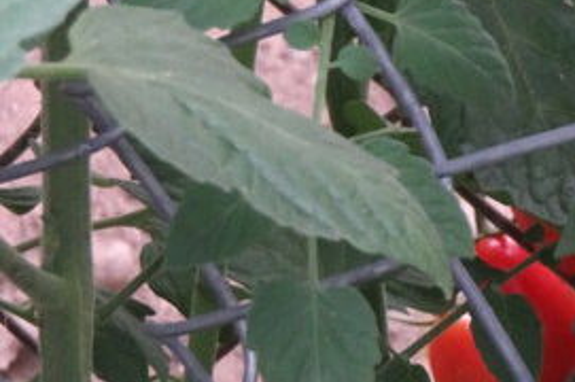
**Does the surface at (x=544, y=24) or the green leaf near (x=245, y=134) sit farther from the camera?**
surface at (x=544, y=24)

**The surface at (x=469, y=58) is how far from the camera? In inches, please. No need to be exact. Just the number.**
28

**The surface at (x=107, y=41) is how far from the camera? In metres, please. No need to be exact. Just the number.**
0.59

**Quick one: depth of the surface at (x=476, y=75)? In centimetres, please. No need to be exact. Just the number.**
71

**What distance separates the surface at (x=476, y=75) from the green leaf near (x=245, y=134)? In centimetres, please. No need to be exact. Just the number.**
13

